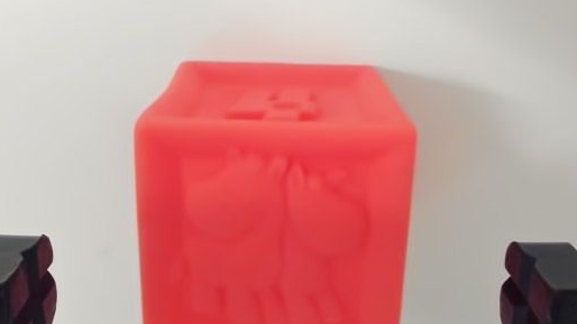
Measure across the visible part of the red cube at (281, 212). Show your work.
Physical size ≈ 5.3 cm
Opposite edges: (138, 210), (408, 215)
Size in pixels = √((408 − 138)² + (215 − 210)²) = 270 px
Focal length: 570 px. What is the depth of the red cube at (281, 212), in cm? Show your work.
Depth = focal length × physical size ÷ size in pixels = 570 × 5.3 ÷ 270 = 11.2 cm
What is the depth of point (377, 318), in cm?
11.8
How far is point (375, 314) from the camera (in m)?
0.117
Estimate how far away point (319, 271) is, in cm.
11.4
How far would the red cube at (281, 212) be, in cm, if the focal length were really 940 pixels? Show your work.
Depth = focal length × physical size ÷ size in pixels = 940 × 5.3 ÷ 270 = 18.5 cm
